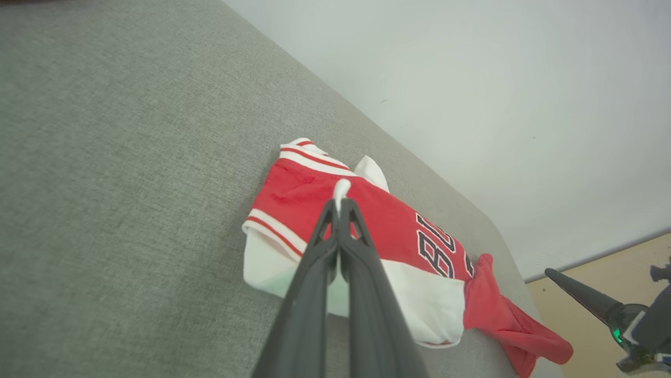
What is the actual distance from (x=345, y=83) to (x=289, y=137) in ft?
1.29

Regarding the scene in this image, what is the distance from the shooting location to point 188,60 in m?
0.21

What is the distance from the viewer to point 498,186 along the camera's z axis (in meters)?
0.80

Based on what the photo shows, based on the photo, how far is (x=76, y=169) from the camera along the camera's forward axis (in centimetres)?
12.5

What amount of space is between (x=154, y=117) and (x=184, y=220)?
0.07m

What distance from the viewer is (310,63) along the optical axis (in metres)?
0.54

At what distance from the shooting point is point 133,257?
4.97 inches

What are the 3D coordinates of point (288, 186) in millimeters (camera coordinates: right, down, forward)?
(-36, -11, 194)

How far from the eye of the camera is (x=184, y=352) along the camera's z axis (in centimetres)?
12.5

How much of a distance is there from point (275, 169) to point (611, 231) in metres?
1.37

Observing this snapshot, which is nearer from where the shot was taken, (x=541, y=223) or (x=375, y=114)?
(x=375, y=114)

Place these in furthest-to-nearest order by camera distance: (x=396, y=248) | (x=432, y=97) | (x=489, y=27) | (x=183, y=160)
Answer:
(x=432, y=97), (x=489, y=27), (x=396, y=248), (x=183, y=160)

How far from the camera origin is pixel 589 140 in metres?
0.66

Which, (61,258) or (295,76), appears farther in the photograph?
(295,76)

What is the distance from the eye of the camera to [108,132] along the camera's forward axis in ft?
0.47

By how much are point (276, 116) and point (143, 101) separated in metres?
0.11

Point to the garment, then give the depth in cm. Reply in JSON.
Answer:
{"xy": [398, 231], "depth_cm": 23.9}

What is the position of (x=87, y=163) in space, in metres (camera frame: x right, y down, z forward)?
(-0.132, -0.020, 0.130)
